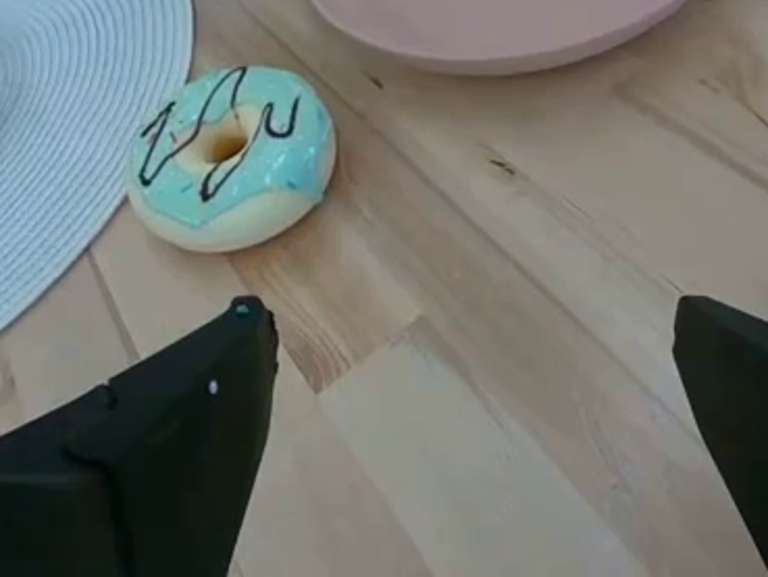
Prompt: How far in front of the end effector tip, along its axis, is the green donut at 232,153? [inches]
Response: 6.1 inches.

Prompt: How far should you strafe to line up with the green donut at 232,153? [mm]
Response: Left 81 millimetres.

